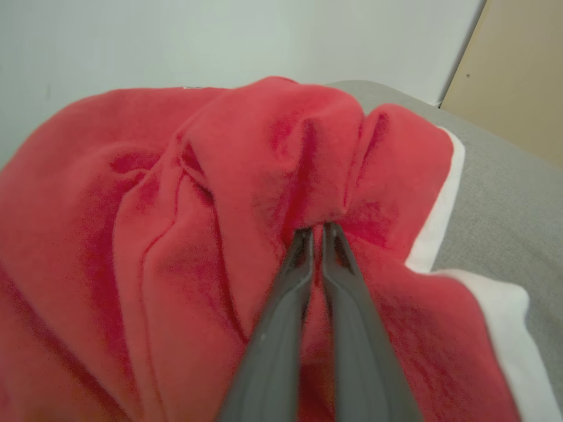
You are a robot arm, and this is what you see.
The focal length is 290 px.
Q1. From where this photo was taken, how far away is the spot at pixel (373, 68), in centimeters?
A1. 74.4 cm

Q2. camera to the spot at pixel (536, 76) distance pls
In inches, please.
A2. 30.2 in

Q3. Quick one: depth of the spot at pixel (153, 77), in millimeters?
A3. 430 mm

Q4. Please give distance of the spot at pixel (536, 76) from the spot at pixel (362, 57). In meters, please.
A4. 0.568 m

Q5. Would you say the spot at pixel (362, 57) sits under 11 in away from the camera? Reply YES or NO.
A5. NO

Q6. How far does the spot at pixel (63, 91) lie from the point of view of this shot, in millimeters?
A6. 372 mm

